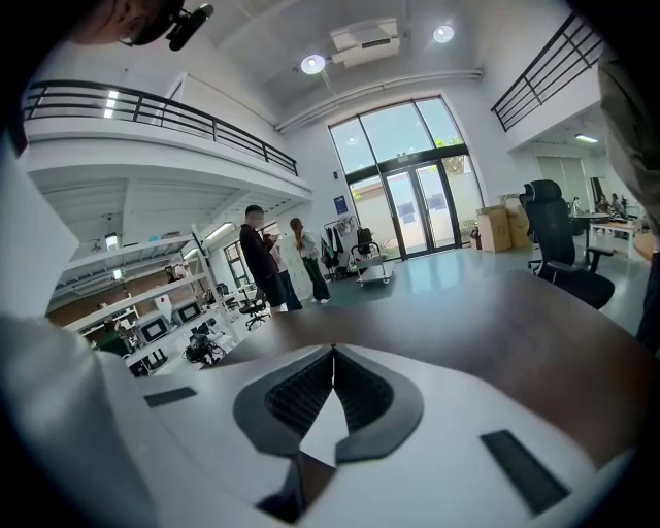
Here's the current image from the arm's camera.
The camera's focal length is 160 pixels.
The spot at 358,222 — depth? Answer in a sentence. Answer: It's roughly 13.0 feet from the lens.
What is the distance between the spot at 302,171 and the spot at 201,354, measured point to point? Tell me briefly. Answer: Just about 15.1 feet.
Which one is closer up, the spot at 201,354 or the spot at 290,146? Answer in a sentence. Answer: The spot at 201,354 is nearer.
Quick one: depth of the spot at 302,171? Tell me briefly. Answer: 13.0 feet, roughly.
